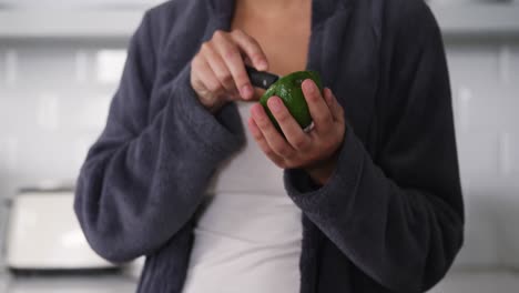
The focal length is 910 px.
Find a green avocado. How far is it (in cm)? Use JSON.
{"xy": [292, 97], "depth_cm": 114.2}
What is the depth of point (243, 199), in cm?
139.8
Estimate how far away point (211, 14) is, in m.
1.513
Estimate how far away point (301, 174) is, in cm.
121.8
